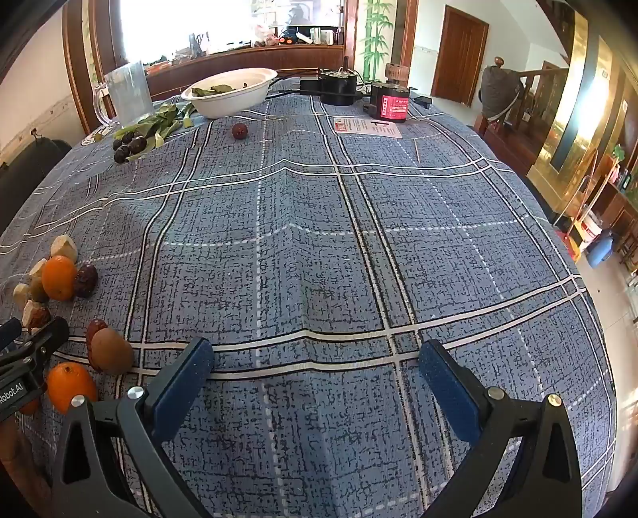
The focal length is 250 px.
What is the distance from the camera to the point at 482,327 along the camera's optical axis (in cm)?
11.6

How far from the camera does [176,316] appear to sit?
4.66 inches

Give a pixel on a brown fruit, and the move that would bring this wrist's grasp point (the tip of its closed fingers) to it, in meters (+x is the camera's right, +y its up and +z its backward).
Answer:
(112, 351), offset (-0.103, -0.004, 0.043)

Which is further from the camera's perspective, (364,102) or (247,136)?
(364,102)

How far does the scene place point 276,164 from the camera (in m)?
0.206

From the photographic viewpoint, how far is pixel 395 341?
11.4 cm

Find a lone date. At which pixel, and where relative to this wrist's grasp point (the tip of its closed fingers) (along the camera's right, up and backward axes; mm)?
(240, 130), offset (-86, 194, -108)

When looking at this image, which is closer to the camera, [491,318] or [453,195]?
[491,318]

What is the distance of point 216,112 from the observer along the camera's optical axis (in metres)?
0.273

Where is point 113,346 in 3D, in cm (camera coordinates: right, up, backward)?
(-10.2, -3.9, -8.7)

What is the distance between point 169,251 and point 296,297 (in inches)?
3.71

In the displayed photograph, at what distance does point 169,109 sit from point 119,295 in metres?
0.352

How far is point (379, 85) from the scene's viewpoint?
0.861ft

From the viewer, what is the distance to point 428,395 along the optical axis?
9.7 cm

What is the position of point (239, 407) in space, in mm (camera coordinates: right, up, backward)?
(-34, -61, -93)

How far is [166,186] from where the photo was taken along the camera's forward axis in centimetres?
19.2

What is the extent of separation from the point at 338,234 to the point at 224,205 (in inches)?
3.54

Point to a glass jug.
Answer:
(128, 94)

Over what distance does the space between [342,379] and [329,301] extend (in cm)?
4.1

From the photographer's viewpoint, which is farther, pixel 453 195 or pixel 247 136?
pixel 247 136

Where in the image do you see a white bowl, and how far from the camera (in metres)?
(229, 94), 0.246 metres
